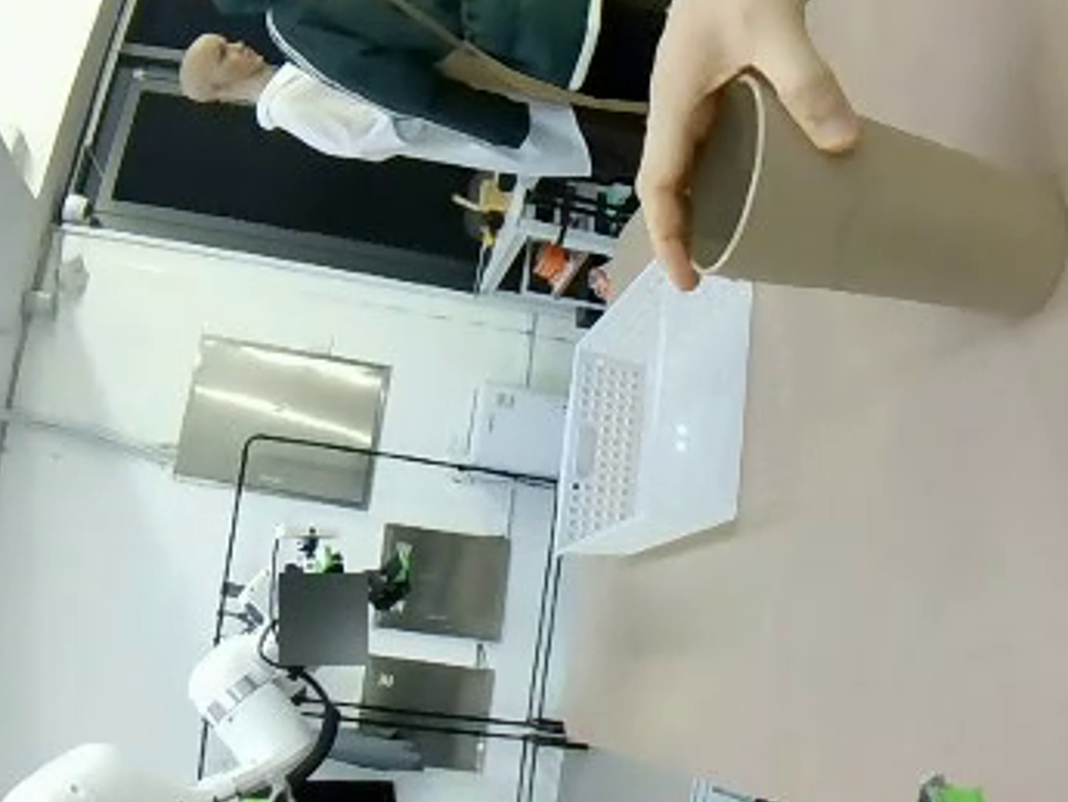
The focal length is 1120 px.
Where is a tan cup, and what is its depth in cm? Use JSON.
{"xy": [908, 221], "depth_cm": 44.7}
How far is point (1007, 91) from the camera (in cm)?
53.5
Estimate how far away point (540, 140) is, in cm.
255.0
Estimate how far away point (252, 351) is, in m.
4.372
